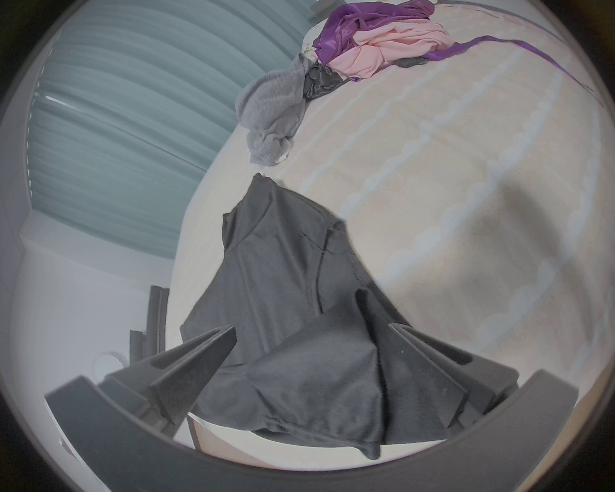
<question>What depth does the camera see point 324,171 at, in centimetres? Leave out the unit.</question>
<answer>20.3</answer>
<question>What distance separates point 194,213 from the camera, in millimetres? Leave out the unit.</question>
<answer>819</answer>
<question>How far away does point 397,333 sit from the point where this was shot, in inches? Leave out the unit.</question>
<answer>3.0</answer>
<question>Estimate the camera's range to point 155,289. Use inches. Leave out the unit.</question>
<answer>67.7</answer>
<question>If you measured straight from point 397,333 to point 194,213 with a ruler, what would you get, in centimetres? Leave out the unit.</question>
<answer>103.5</answer>
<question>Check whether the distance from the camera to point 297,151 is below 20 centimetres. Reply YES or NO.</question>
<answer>NO</answer>
